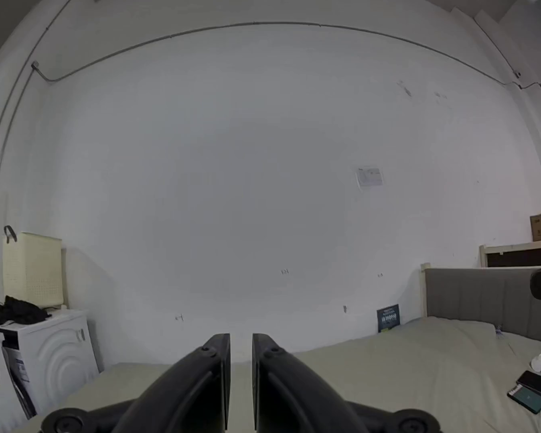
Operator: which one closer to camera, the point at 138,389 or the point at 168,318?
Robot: the point at 138,389
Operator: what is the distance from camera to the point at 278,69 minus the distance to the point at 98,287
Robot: 18 inches
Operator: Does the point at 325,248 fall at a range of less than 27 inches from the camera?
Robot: nope
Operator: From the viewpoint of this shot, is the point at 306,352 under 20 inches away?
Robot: nope
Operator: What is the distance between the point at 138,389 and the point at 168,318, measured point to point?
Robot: 19 inches
